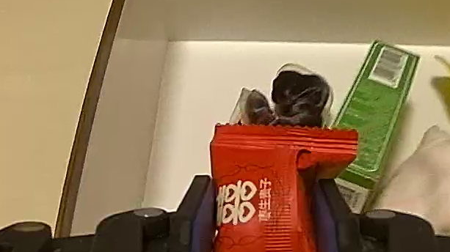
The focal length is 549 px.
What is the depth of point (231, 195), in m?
0.131
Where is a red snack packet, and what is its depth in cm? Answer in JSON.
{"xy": [269, 215], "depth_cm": 12.6}
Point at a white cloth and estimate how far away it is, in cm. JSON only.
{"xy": [432, 185], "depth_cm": 24.1}
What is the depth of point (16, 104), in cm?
67.6
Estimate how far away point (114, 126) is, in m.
0.245
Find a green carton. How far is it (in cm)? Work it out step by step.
Pixel: (373, 115)
Edge pixels: (337, 114), (398, 136)
Apparent size = √((398 - 337)² + (136 - 114)²) = 65 px
Actual size ≈ 3.1 cm
Depth = focal length · actual size / apparent size = 549 · 3.1 / 65 = 26.2 cm
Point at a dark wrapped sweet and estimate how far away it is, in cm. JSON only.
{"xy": [294, 98], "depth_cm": 31.1}
